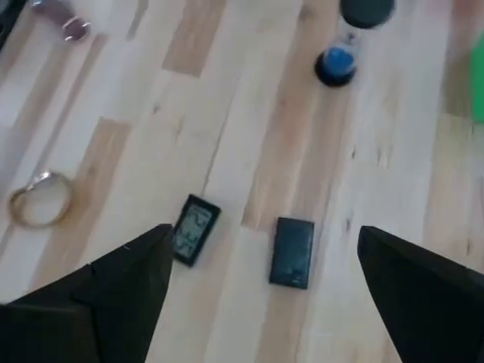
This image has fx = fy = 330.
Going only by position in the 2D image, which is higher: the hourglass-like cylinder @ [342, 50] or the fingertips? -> the hourglass-like cylinder @ [342, 50]
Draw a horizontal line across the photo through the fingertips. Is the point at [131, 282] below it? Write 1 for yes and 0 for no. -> 1
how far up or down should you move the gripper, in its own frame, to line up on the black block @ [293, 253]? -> 11.2 centimeters down
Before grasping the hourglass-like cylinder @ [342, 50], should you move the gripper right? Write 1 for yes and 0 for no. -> 1
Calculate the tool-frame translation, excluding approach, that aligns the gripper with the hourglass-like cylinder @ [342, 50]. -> 10.0 centimeters to the right, 6.5 centimeters up
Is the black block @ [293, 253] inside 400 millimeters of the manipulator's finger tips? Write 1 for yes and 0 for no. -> 1
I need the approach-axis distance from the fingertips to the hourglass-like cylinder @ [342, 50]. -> 27.7 centimeters
